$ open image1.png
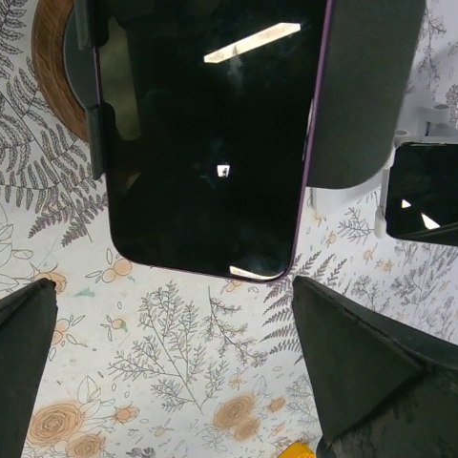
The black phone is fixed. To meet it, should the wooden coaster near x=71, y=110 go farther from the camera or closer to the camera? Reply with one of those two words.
Closer
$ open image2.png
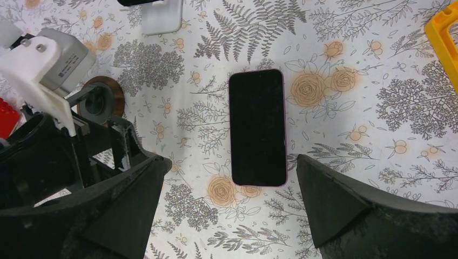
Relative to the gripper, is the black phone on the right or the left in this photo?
Right
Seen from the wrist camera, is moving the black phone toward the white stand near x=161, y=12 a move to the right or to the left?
Left
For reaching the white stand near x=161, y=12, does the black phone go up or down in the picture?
Up
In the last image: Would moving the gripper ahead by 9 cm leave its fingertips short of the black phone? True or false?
True
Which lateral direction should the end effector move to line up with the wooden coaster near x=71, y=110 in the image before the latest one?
Left
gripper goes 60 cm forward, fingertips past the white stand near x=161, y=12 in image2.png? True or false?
True
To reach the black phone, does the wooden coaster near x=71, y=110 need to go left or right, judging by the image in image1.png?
Right
